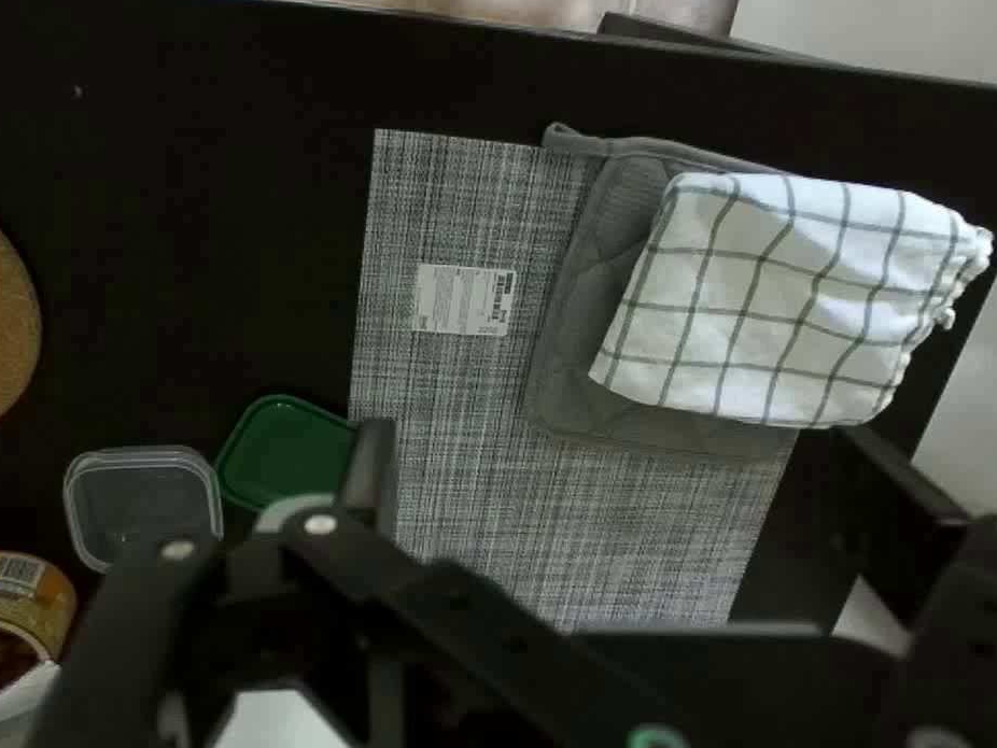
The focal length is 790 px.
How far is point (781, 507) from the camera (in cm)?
61.0
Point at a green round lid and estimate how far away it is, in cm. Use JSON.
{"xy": [284, 453], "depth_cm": 51.8}
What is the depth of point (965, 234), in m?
0.48
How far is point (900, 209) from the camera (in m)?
0.47
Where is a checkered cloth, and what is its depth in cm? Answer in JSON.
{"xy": [801, 272], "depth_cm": 47.7}
